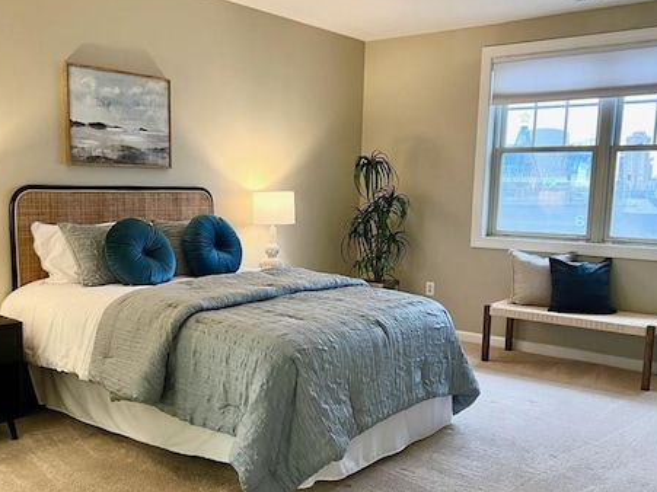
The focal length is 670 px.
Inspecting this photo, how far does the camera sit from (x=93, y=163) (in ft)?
13.4

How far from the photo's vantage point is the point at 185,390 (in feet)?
9.24

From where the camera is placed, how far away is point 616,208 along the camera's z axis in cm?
507

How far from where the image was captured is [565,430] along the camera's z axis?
3.61 m

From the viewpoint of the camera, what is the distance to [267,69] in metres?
5.26

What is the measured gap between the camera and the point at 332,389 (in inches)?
107

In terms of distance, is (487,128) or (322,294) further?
(487,128)

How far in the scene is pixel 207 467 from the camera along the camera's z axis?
2.98 meters

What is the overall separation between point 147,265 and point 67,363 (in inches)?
27.1

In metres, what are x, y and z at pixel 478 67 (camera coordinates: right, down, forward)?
(1.21, -1.44, 5.55)

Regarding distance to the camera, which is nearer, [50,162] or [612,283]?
[50,162]

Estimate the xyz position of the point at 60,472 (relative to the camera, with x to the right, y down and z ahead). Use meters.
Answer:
(-1.20, 1.01, 2.89)

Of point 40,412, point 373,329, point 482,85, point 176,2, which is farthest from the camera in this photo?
point 482,85

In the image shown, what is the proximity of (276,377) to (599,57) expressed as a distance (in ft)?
12.4

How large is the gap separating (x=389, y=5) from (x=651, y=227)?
2.49 meters

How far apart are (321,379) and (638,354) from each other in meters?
3.21

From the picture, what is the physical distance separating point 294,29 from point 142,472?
3791 millimetres

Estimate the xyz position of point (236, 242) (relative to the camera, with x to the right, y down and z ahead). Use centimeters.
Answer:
(-60, -2, 433)

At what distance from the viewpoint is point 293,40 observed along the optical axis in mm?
5460

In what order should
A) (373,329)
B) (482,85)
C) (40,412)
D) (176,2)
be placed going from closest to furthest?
1. (373,329)
2. (40,412)
3. (176,2)
4. (482,85)

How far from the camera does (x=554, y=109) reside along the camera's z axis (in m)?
5.35

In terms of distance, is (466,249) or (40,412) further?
(466,249)

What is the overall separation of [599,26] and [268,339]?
12.3 feet
